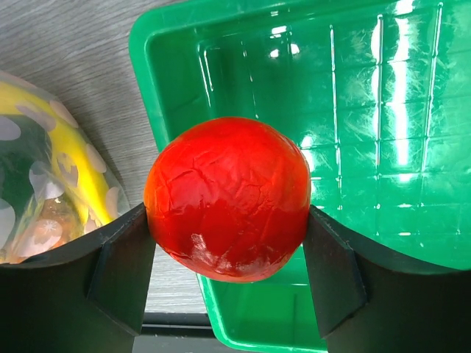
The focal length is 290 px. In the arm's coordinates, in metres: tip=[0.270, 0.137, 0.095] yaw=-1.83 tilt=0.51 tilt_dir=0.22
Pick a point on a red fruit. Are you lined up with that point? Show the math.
Red fruit: pixel (228, 190)
Going straight down, the gripper lands at: (231, 210)
Offset right in the picture: about 0.007 m
Offset up in the picture: about 0.028 m
Picture right, in the arm's axes = (cos(yaw), sin(yaw)) = (cos(-1.83), sin(-1.83)) = (-0.256, -0.967)
Picture up, in the arm's axes = (-sin(yaw), cos(yaw)) = (0.967, -0.256)
Move = offset right * picture right + offset up * picture up = 0.007 * (-0.256, -0.967) + 0.028 * (0.967, -0.256) = (0.025, -0.014) m
New position = tip + move = (0.270, 0.137) + (0.025, -0.014) = (0.295, 0.123) m
Length of the move = sqrt(0.025^2 + (-0.014)^2) = 0.029 m
Lined up (within 0.02 m)? 0.029 >= 0.02, so no
